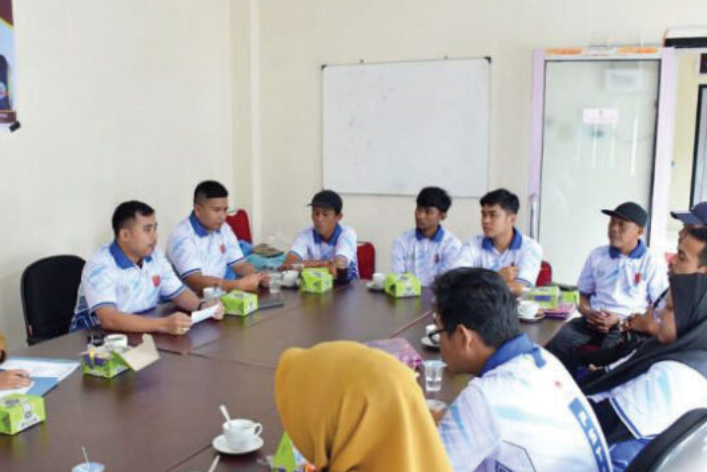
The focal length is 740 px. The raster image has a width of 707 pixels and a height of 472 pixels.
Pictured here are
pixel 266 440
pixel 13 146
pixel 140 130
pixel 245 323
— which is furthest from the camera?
pixel 140 130

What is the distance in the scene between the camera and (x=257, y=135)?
602 cm

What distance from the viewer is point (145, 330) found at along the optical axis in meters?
3.03

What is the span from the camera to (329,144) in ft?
19.2

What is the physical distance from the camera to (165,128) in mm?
5301

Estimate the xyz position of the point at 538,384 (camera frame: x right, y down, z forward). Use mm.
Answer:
(412, 332, 1679)

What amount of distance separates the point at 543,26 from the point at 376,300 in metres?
2.48

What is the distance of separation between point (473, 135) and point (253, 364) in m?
3.23

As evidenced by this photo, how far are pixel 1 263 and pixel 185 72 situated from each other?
2.08 metres

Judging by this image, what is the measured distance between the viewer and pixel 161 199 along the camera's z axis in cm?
527

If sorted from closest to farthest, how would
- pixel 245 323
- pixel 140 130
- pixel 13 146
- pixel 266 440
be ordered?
pixel 266 440
pixel 245 323
pixel 13 146
pixel 140 130

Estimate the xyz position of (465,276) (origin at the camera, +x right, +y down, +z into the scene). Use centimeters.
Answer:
(27, 10, 183)

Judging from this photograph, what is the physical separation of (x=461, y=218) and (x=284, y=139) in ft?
5.21

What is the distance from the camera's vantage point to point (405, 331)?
314 cm

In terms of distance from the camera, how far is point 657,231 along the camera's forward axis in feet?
16.6

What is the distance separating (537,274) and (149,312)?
6.72ft

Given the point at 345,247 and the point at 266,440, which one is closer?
the point at 266,440

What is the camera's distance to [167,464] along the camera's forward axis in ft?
5.94

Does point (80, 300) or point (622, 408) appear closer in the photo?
point (622, 408)

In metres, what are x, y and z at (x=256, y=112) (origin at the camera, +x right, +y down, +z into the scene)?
(-0.79, -0.99, 6.00)

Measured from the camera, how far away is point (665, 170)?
4990 millimetres

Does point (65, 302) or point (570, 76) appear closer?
point (65, 302)

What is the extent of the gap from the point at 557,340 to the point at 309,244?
5.49 ft
